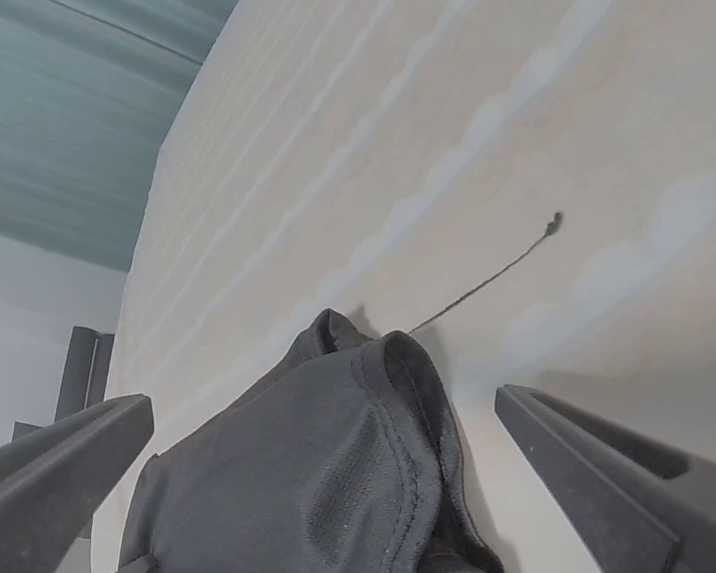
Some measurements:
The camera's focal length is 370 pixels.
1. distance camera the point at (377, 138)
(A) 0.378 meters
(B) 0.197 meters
B
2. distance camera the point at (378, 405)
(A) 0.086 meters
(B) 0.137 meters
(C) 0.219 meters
B
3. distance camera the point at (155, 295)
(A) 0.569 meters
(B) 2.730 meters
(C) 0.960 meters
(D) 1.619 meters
A
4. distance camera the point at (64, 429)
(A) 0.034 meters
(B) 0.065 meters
B
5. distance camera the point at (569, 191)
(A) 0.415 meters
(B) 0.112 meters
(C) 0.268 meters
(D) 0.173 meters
B
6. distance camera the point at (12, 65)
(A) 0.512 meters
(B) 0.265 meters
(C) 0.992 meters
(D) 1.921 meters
C
